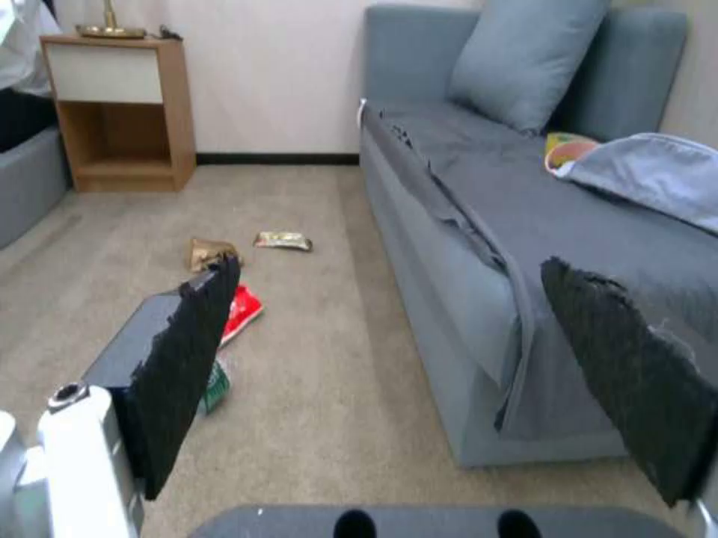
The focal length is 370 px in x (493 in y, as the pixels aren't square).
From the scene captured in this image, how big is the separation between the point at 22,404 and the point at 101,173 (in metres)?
0.992

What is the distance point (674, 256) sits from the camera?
0.550m

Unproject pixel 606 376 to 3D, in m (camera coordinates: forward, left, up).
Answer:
(0.095, -0.064, -0.021)

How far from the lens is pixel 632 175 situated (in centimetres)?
70.0

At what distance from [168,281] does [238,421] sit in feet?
1.634

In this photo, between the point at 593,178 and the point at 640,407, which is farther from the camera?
the point at 593,178

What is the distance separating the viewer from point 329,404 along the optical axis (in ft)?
2.451

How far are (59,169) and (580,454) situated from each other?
70.26 inches

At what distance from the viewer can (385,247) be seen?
47.98 inches

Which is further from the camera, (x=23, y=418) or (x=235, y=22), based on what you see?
(x=235, y=22)

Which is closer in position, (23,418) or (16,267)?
(23,418)

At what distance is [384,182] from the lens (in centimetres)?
108.5

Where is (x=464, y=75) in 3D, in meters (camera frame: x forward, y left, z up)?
(1.475, -0.423, 0.598)

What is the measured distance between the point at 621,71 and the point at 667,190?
0.554m

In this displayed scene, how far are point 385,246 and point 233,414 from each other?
0.664 metres

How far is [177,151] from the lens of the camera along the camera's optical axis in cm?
153.7

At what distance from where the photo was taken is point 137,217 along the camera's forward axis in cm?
133.1

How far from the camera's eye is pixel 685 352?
2.98 inches

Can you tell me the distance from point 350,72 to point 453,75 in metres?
0.504

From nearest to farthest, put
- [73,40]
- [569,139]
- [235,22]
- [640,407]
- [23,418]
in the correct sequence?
[640,407] < [23,418] < [569,139] < [73,40] < [235,22]

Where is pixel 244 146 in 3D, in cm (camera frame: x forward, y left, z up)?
(181.8, 57.5, 46.9)

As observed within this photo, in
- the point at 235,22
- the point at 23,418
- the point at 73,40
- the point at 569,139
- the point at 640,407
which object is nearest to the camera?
the point at 640,407

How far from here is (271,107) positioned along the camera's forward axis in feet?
5.833
